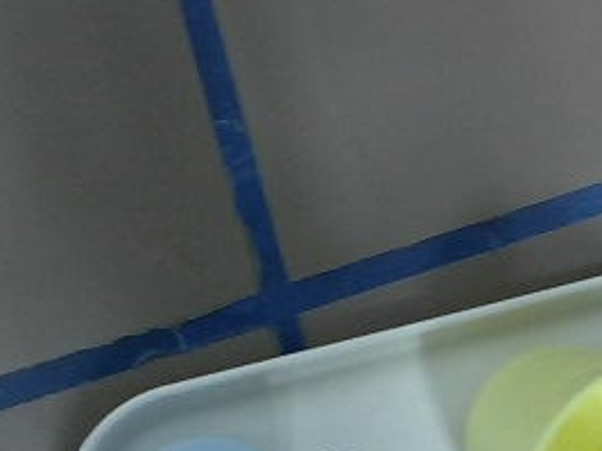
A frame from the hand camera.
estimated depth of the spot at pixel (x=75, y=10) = 32.1cm
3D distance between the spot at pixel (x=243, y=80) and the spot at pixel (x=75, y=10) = 5.5cm
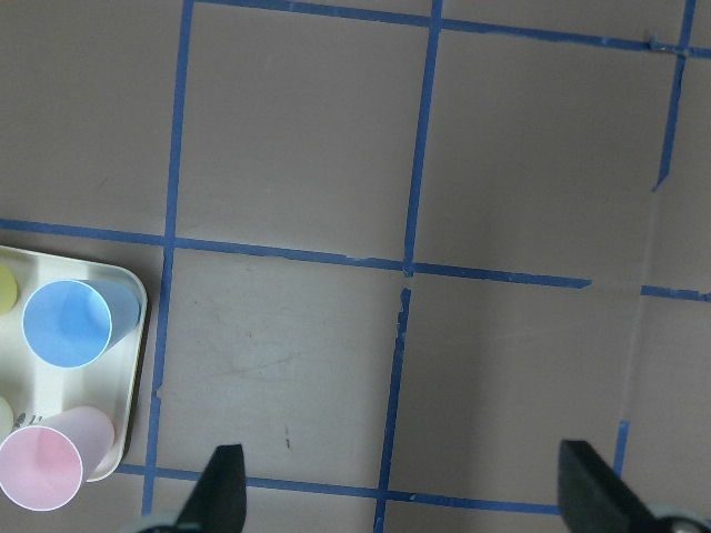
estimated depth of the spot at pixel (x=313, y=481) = 53.3cm
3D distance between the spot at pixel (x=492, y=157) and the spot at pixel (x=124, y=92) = 36.5cm
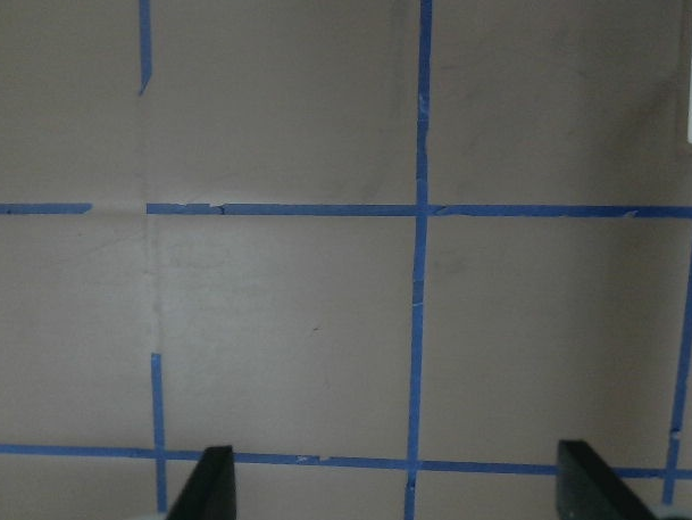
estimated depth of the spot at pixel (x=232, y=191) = 47.6cm
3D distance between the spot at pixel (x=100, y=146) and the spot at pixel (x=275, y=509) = 38.0cm
